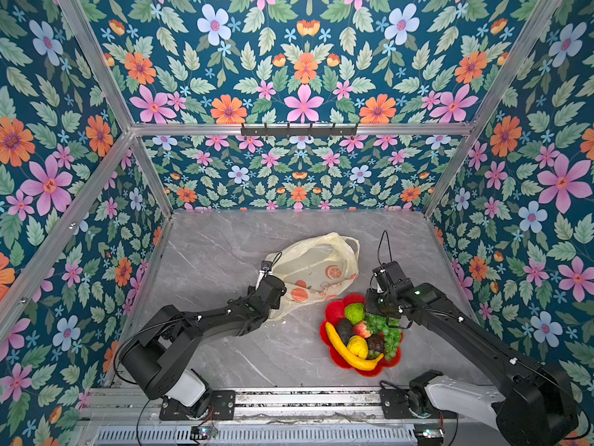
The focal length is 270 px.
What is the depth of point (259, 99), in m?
0.88
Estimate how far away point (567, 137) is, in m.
0.66
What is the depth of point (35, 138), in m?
0.62
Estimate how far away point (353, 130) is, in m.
0.94
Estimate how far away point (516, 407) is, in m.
0.41
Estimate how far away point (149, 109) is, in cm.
90.3
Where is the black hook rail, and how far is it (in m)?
(351, 132), 0.943 m
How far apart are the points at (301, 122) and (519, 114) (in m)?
0.65
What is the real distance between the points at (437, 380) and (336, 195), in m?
0.77
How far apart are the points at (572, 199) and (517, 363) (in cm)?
48.1
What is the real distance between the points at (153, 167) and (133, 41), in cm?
43.8
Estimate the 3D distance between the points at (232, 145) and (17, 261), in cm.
69.9
